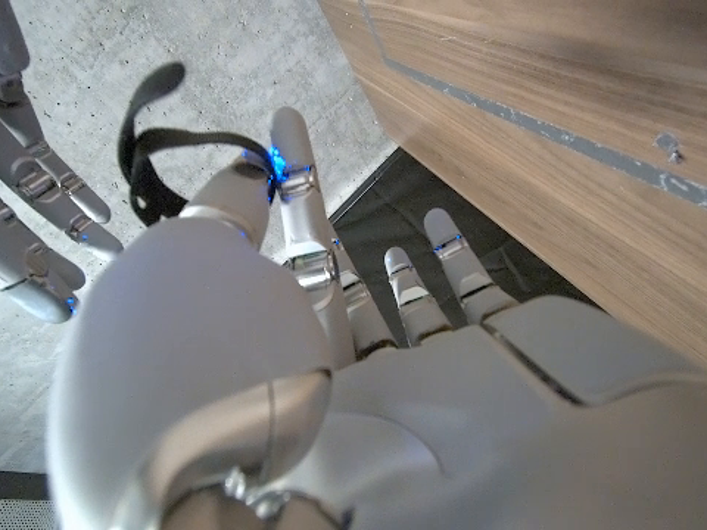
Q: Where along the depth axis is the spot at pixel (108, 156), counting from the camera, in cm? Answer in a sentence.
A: The spot at pixel (108, 156) has a depth from the camera of 63.1 cm.
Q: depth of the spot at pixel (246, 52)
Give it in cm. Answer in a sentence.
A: The depth of the spot at pixel (246, 52) is 63.8 cm.
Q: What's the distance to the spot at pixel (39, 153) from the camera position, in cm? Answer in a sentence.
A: Relative to the camera, the spot at pixel (39, 153) sits at a depth of 19.1 cm.
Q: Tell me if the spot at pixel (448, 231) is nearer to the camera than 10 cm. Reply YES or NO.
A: NO
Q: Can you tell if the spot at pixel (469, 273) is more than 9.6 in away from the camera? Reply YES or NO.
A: NO
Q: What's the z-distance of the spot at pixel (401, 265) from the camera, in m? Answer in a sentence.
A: Measured from the camera, the spot at pixel (401, 265) is 0.167 m away.
